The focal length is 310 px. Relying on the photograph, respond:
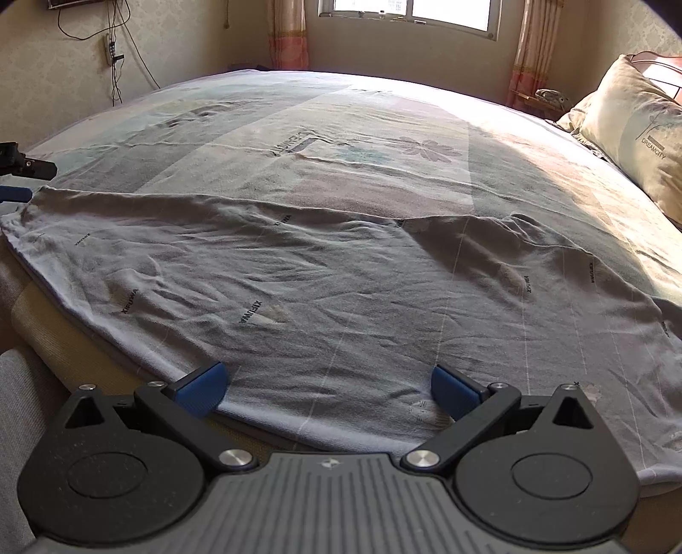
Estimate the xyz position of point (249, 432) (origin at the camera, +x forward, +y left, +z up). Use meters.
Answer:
(0.128, 0.036, -0.062)

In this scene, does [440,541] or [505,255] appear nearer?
[440,541]

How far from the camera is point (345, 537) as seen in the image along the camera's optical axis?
0.038m

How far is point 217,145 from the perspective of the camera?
14.97 inches

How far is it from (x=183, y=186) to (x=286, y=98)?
1.567 ft

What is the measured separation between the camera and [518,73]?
5.227 ft

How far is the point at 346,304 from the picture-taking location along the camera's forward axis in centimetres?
17.9

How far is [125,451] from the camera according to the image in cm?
5.0

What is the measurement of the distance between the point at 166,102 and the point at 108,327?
850 mm

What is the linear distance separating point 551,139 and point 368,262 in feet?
2.794

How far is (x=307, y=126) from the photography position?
454 mm

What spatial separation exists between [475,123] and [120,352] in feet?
2.461

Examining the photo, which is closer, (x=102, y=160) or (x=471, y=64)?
(x=102, y=160)

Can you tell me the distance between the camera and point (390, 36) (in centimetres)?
184.4

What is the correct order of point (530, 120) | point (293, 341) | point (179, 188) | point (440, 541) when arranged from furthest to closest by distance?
point (530, 120), point (179, 188), point (293, 341), point (440, 541)

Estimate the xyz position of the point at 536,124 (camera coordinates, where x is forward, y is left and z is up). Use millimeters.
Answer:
(840, -741, 604)

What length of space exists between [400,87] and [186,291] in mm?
1069

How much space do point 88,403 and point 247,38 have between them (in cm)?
301.2

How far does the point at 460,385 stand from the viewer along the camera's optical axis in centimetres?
10.8

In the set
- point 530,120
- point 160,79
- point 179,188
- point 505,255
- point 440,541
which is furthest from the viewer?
point 160,79

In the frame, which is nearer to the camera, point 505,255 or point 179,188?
point 505,255

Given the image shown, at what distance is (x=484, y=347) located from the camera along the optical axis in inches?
6.34

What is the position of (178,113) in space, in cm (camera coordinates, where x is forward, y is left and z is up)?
(56.7, 33.8, 39.9)
